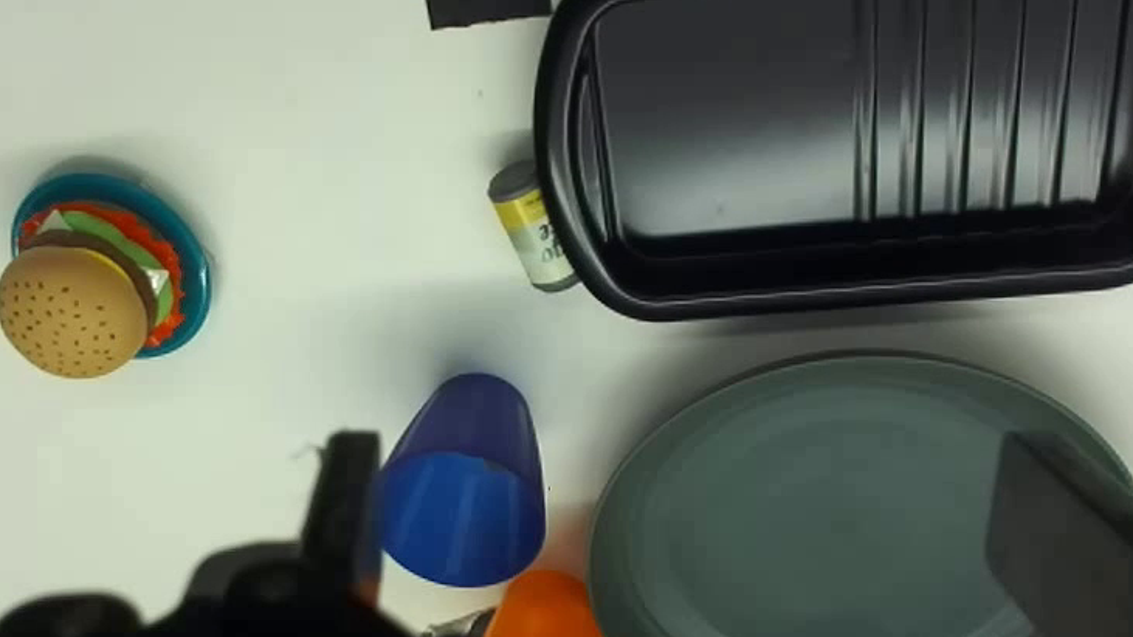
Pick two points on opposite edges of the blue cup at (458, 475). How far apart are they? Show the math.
Physical size ≈ 9.5 cm
Endpoints: (449, 381), (469, 586)
Size in pixels = √((469 - 449)² + (586 - 381)²) = 206 px
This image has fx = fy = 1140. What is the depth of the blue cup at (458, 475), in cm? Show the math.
Distance from the camera = focal length × physical size / size in pixels = 1140 × 9.5 / 206 = 52.6 cm
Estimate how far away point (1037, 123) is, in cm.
45.4
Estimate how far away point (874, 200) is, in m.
0.482
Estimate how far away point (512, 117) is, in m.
0.487
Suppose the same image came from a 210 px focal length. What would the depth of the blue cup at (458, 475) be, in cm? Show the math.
Distance from the camera = focal length × physical size / size in pixels = 210 × 9.5 / 206 = 9.7 cm
